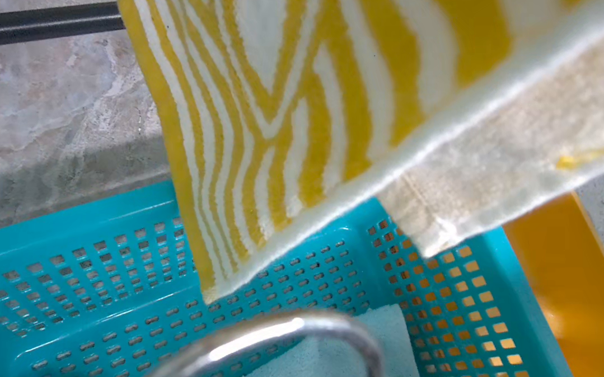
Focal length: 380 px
[request] the depth at point x=95, y=325?
[reply] 24.2 centimetres
[request] If you stretched a string from point x=579, y=298 straight to point x=603, y=280, how long would it be?
[reply] 2.7 centimetres
[request] Identify the one closer to the camera: point x=579, y=298 or point x=529, y=309.
[reply] point x=529, y=309
[request] Point x=533, y=368 vs point x=43, y=269, which is nearer the lens?
[reply] point x=43, y=269
[request] i need the depth for point x=442, y=271
[reply] 28.1 centimetres
[request] What's the range from the camera to point x=603, y=280?
[reply] 35.6 centimetres
[request] What is the distance between point x=95, y=325 and point x=533, y=368, measured point to point?
[reply] 29.0 centimetres
